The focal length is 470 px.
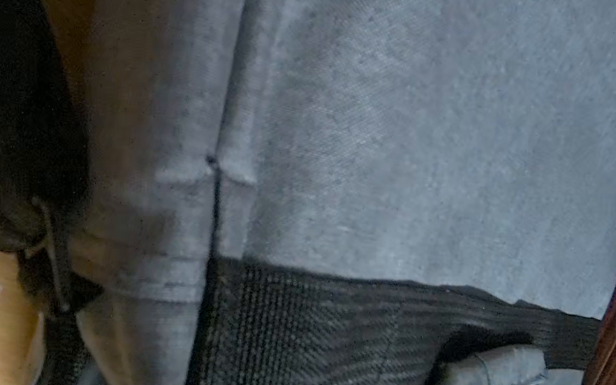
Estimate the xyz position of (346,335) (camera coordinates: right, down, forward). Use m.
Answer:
(0.008, 0.034, 0.121)

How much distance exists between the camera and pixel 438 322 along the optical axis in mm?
167

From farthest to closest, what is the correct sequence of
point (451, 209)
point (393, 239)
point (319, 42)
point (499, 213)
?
point (499, 213) > point (451, 209) > point (393, 239) > point (319, 42)

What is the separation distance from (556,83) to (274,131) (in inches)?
5.44

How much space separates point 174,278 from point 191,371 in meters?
0.018

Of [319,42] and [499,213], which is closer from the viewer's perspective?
[319,42]

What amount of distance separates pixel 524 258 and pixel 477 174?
7.3 cm

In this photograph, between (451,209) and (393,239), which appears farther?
(451,209)

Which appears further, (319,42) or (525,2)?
(525,2)

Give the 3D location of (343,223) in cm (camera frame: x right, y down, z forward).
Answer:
(0.7, 0.7, 11.0)

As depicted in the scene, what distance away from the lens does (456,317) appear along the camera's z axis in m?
0.179

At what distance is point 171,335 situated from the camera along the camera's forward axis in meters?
0.086

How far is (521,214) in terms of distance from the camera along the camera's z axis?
20.2cm

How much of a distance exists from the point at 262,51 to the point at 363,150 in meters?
0.035

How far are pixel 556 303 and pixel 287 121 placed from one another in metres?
0.226

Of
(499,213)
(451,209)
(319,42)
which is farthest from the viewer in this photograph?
(499,213)

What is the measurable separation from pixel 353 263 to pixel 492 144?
0.070 meters

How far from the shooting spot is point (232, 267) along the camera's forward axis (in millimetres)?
92

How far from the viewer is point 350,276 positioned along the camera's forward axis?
117 mm

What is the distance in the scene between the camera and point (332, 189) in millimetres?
104

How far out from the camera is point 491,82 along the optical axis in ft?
0.504

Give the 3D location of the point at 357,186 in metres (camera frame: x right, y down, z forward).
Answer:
(0.010, -0.001, 0.111)

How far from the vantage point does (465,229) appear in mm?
166
